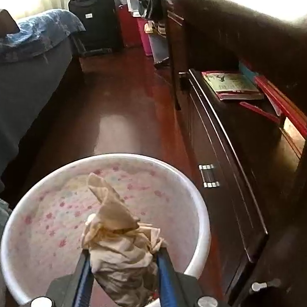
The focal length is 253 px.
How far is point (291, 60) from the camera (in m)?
0.147
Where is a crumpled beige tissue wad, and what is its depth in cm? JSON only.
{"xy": [119, 243], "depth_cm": 11.2}
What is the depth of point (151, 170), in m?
0.304
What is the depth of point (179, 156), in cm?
100.2
